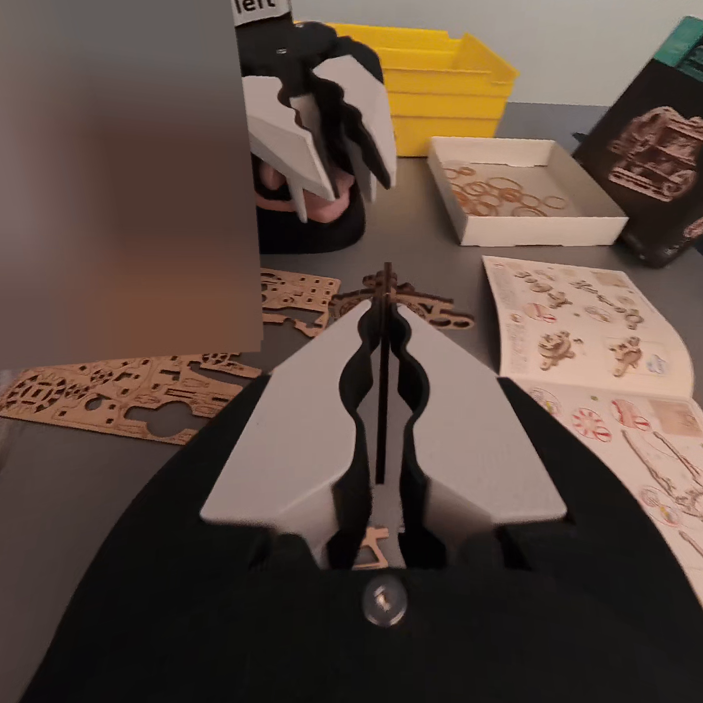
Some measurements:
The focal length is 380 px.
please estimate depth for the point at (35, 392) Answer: 26.1 cm
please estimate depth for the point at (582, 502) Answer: 6.3 cm
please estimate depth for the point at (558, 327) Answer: 27.5 cm
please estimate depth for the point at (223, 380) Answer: 26.8 cm
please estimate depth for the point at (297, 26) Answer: 22.2 cm
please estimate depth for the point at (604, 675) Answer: 4.2 cm
